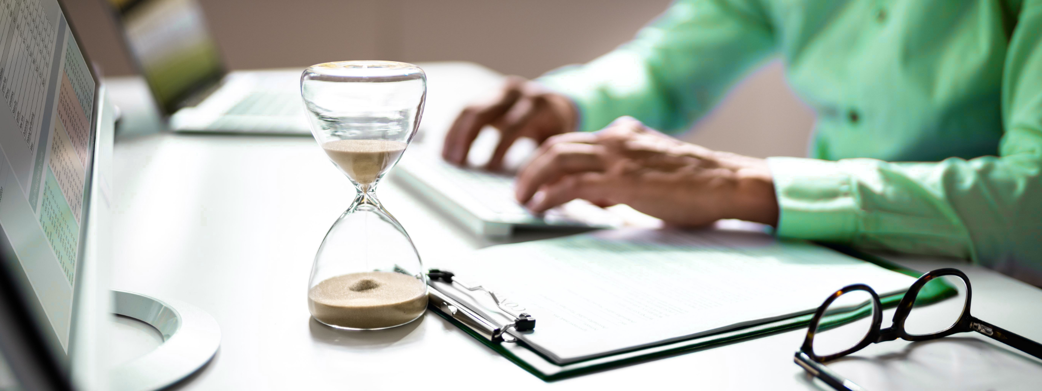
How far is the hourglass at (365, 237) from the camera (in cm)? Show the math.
Endpoints: (362, 61), (365, 330)
Physical size ≈ 19.4 cm
Apparent size = √((365 − 362)² + (330 − 61)²) = 269 px
Focal length ≈ 730 px
Distance = focal length × physical size / apparent size = 730 × 19.4 / 269 = 52.6 cm
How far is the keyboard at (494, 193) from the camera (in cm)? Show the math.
Endpoints: (407, 149), (624, 225)
Physical size ≈ 27.2 cm
Apparent size = √((624 − 407)² + (225 − 149)²) = 230 px
Distance = focal length × physical size / apparent size = 730 × 27.2 / 230 = 86.3 cm
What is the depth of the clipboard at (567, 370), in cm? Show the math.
Endpoints: (489, 347), (943, 281)
Physical size ≈ 33.3 cm
Apparent size = √((943 − 489)² + (347 − 281)²) = 459 px
Distance = focal length × physical size / apparent size = 730 × 33.3 / 459 = 53.0 cm
